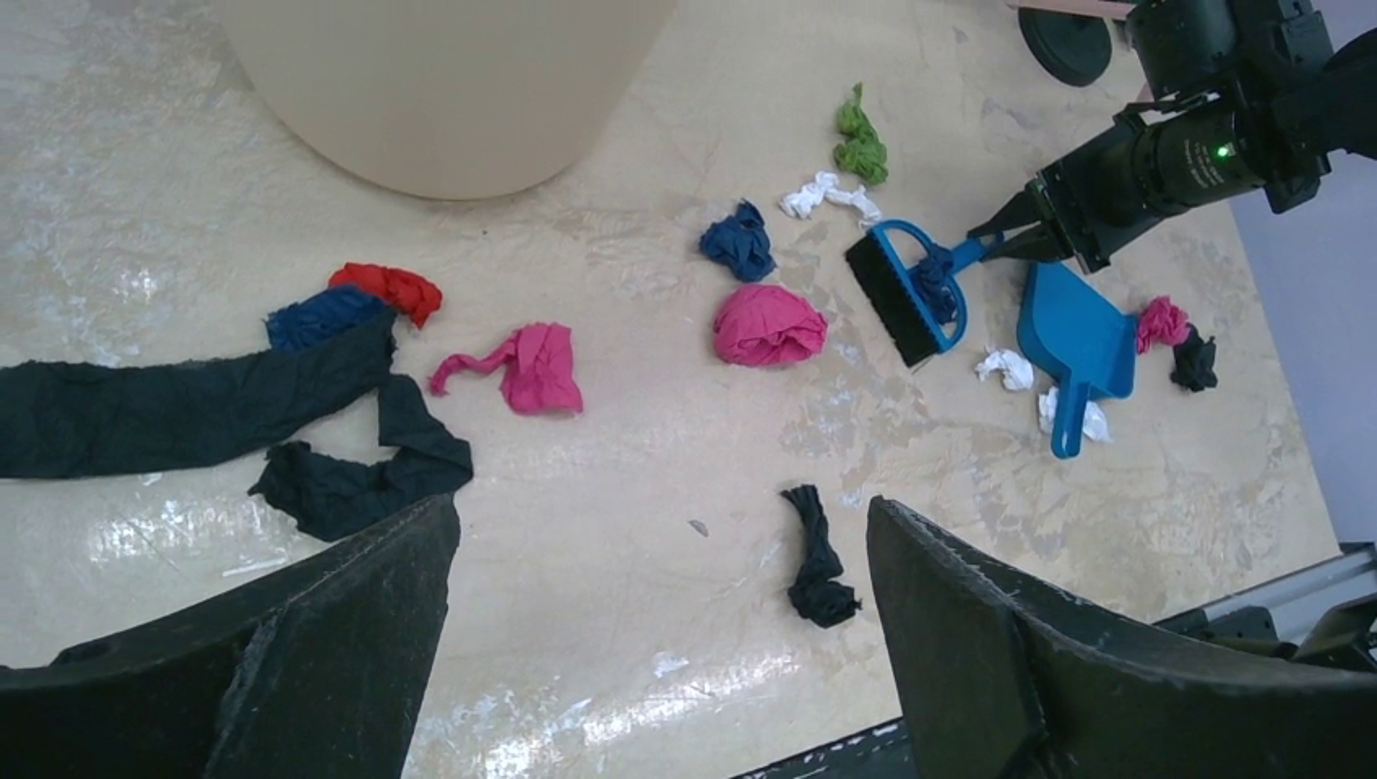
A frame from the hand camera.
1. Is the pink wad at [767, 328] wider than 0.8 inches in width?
Yes.
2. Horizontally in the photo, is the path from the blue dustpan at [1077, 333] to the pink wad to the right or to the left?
left
